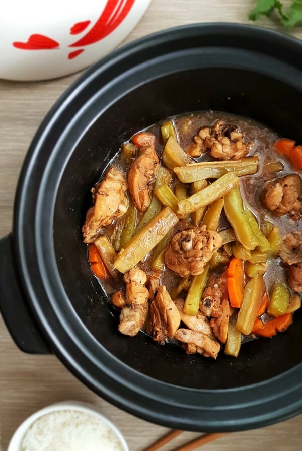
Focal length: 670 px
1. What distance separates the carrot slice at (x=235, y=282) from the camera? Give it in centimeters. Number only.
49.0
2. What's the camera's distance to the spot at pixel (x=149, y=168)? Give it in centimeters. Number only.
48.6
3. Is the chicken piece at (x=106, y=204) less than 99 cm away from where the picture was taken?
Yep
